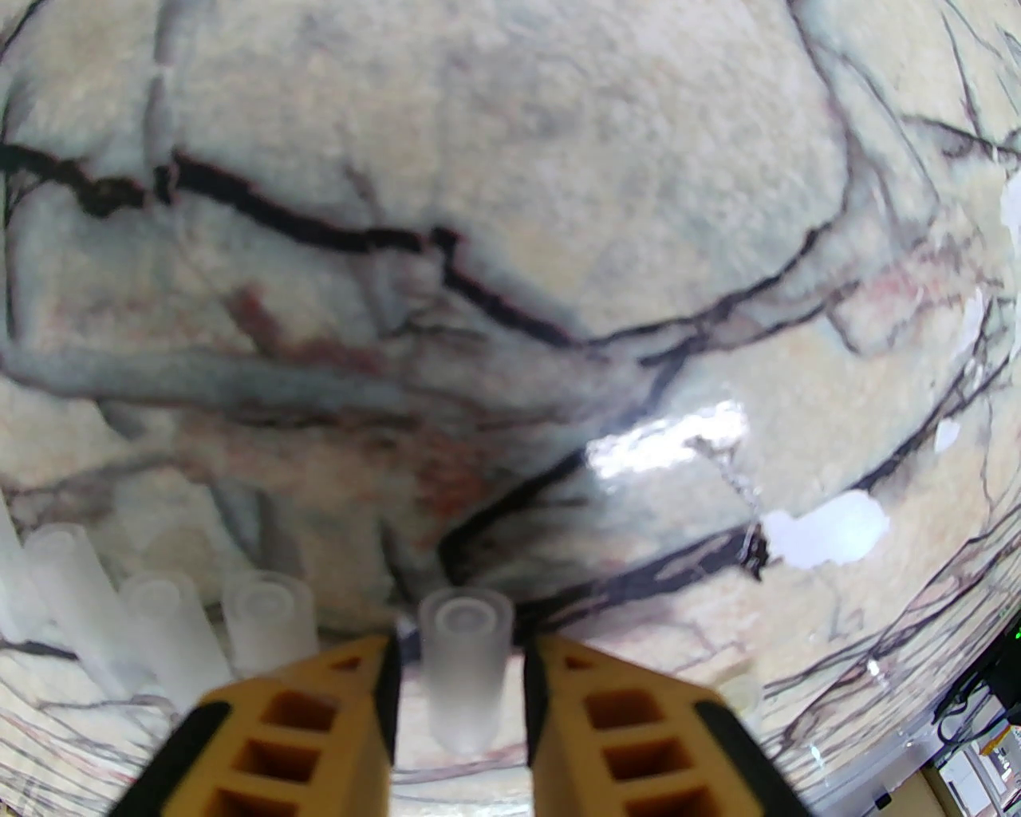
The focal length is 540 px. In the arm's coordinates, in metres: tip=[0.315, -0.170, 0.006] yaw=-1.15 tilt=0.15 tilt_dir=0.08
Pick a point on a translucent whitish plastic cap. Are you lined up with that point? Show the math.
Translucent whitish plastic cap: at (466, 625)
Where the gripper would land: (435, 637)
Error right in the picture ≈ 0.004 m
Error up in the picture ≈ 0.010 m
Picture right, in the arm's axes = (cos(yaw), sin(yaw)) = (cos(-1.15), sin(-1.15)) = (0.408, -0.913)
Picture up, in the arm's axes = (-sin(yaw), cos(yaw)) = (0.913, 0.408)
Move = error right × picture right + error up × picture up = 0.004 × (0.408, -0.913) + 0.010 × (0.913, 0.408) = (0.011, 0.000) m
Target = tip + move = (0.315, -0.170) + (0.011, 0.000) = (0.326, -0.170) m
Length of the move = √(0.011² + 0.000²) = 0.011 m
Lined up (within 0.02 m)? 0.011 < 0.02, so yes
